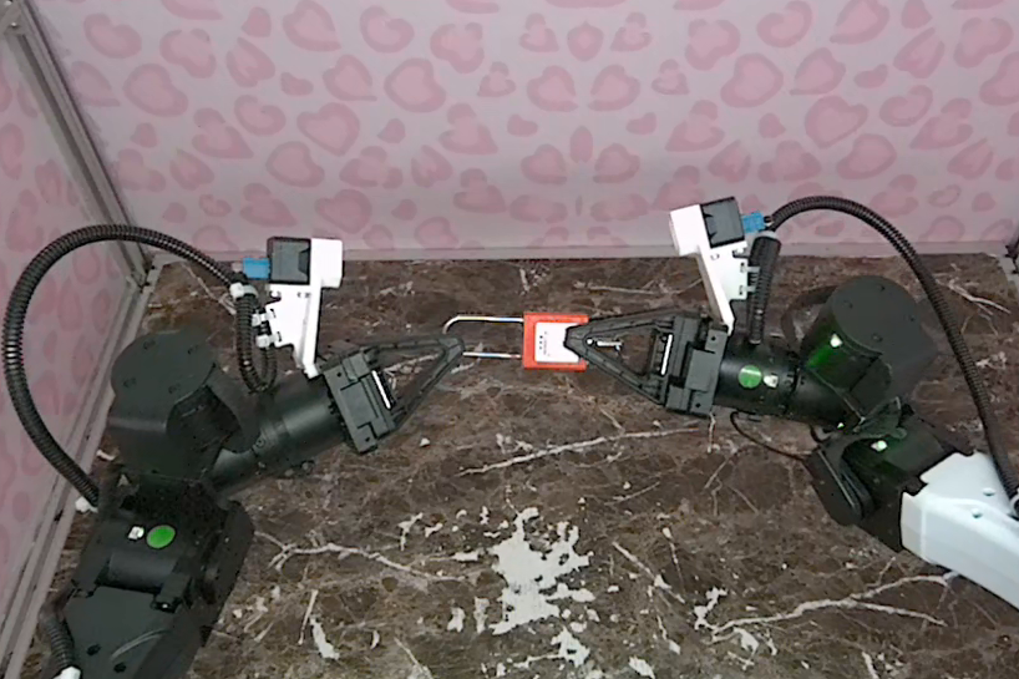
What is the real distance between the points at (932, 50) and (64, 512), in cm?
109.8
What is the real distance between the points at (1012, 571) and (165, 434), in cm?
47.9
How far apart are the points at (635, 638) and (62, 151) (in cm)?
84.1
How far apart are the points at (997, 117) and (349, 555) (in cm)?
90.2
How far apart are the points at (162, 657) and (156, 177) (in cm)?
80.6
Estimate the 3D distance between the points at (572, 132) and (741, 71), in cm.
20.9
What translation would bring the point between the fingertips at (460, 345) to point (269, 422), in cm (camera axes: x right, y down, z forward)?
-11.6, 4.8, -6.4
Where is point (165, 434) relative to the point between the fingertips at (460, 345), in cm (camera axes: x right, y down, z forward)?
-14.8, 4.6, -15.2
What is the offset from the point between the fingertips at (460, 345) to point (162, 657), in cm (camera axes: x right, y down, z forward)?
-14.8, 16.6, -15.4
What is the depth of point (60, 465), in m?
0.541
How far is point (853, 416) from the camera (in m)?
0.591
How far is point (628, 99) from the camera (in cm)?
109.0
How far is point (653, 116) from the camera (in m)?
1.113
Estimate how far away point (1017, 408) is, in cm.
107.5
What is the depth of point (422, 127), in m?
1.114
